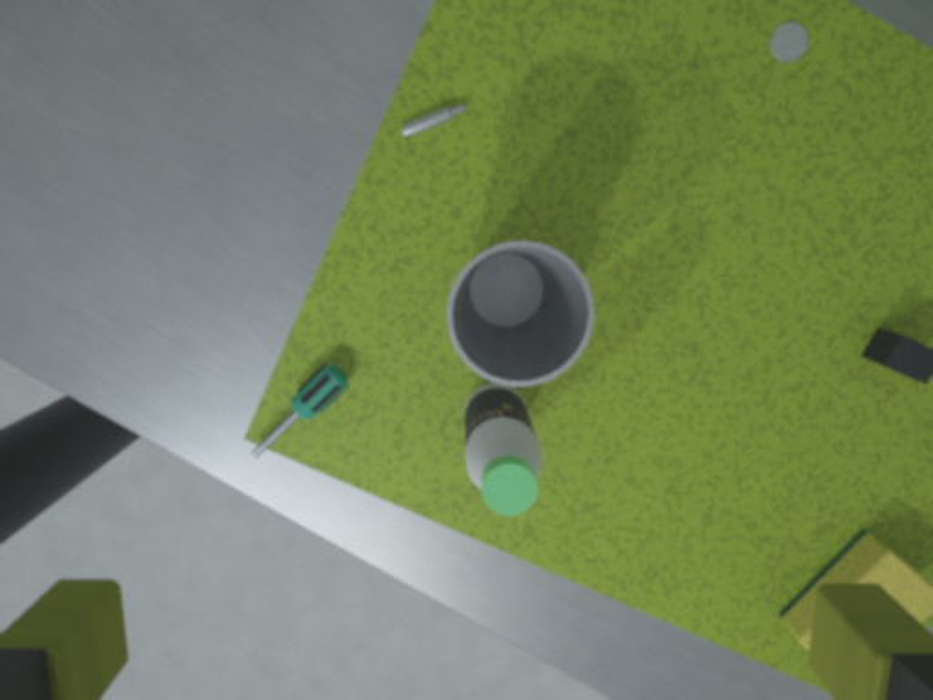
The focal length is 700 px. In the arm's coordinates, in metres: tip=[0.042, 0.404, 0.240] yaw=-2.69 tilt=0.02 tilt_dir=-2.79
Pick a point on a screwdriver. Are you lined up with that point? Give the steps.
Screwdriver: at (310, 400)
Going straight down, the gripper lands at: (457, 304)
Offset right in the image ≈ -0.102 m
Offset up in the image ≈ -0.077 m
Image right, in the arm's axes = (cos(yaw), sin(yaw)) = (cos(-2.69), sin(-2.69)) = (-0.900, -0.436)
Image up, in the arm's axes = (-sin(yaw), cos(yaw)) = (0.436, -0.900)
Move = offset right * image right + offset up * image up = -0.102 * (-0.900, -0.436) + (-0.077) * (0.436, -0.900) = (0.058, 0.114) m
New position = tip + move = (0.042, 0.404) + (0.058, 0.114) = (0.100, 0.518) m
Length of the move = sqrt(0.058^2 + 0.114^2) = 0.128 m
Lined up (within 0.02 m)? 0.128 >= 0.02, so no
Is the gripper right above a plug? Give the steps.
Plug: at (432, 119)
Going straight down, the gripper lands at: (457, 304)
Offset right in the image ≈ -0.016 m
Offset up in the image ≈ 0.111 m
Image right, in the arm's axes = (cos(yaw), sin(yaw)) = (cos(-2.69), sin(-2.69)) = (-0.900, -0.436)
Image up, in the arm's axes = (-sin(yaw), cos(yaw)) = (0.436, -0.900)
Move = offset right * image right + offset up * image up = -0.016 * (-0.900, -0.436) + 0.111 * (0.436, -0.900) = (0.063, -0.093) m
New position = tip + move = (0.042, 0.404) + (0.063, -0.093) = (0.105, 0.311) m
Length of the move = sqrt(0.063^2 + (-0.093)^2) = 0.112 m
Lined up (within 0.02 m)? 0.112 >= 0.02, so no
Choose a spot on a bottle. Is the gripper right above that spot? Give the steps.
Bottle: at (502, 449)
Going straight down, the gripper lands at: (457, 304)
Offset right in the image ≈ 0.025 m
Offset up in the image ≈ -0.078 m
Image right, in the arm's axes = (cos(yaw), sin(yaw)) = (cos(-2.69), sin(-2.69)) = (-0.900, -0.436)
Image up, in the arm's axes = (-sin(yaw), cos(yaw)) = (0.436, -0.900)
Move = offset right * image right + offset up * image up = 0.025 * (-0.900, -0.436) + (-0.078) * (0.436, -0.900) = (-0.057, 0.059) m
New position = tip + move = (0.042, 0.404) + (-0.057, 0.059) = (-0.015, 0.463) m
Length of the move = sqrt((-0.057)^2 + 0.059^2) = 0.082 m
Lined up (within 0.02 m)? 0.082 >= 0.02, so no
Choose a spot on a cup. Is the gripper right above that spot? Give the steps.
Cup: at (520, 314)
Going straight down, the gripper lands at: (457, 304)
Offset right in the image ≈ 0.045 m
Offset up in the image ≈ -0.020 m
Image right, in the arm's axes = (cos(yaw), sin(yaw)) = (cos(-2.69), sin(-2.69)) = (-0.900, -0.436)
Image up, in the arm's axes = (-sin(yaw), cos(yaw)) = (0.436, -0.900)
Move = offset right * image right + offset up * image up = 0.045 * (-0.900, -0.436) + (-0.020) * (0.436, -0.900) = (-0.049, -0.002) m
New position = tip + move = (0.042, 0.404) + (-0.049, -0.002) = (-0.007, 0.402) m
Length of the move = sqrt((-0.049)^2 + (-0.002)^2) = 0.049 m
Lined up (within 0.02 m)? 0.049 >= 0.02, so no
